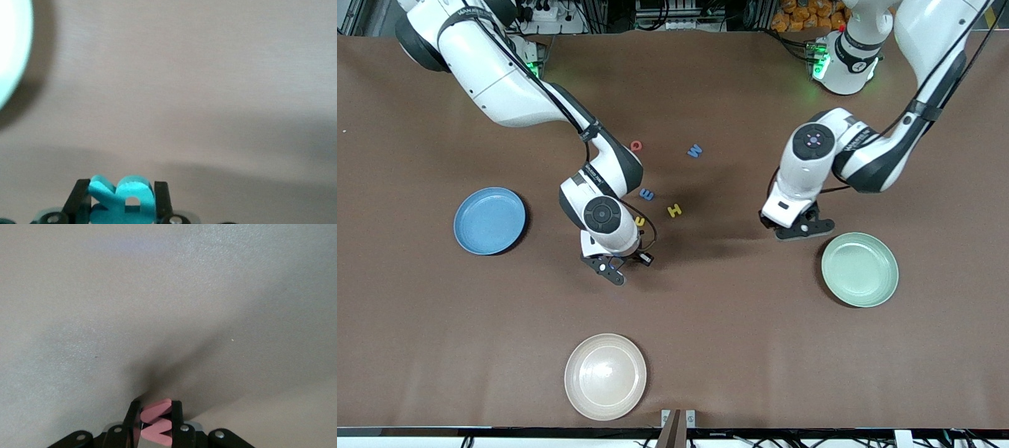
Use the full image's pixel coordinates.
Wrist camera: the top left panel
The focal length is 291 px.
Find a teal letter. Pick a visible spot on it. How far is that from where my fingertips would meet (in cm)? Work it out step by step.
Where the fingertips would meet: pixel (121, 206), depth ≈ 16.4 cm
Teal letter: pixel (121, 198), depth ≈ 14.5 cm
Ahead = object depth − fingertip depth = 14.5 − 16.4 = -1.9 cm
Right of the fingertips ≈ 0.1 cm
Down from the fingertips ≈ -1.1 cm
Distance = √(ahead² + right² + down²) = √((-1.9)² + 0.1² + (-1.1)²) = 2.2 cm
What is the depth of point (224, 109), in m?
0.241
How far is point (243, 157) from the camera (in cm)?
24.2
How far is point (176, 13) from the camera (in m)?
0.240
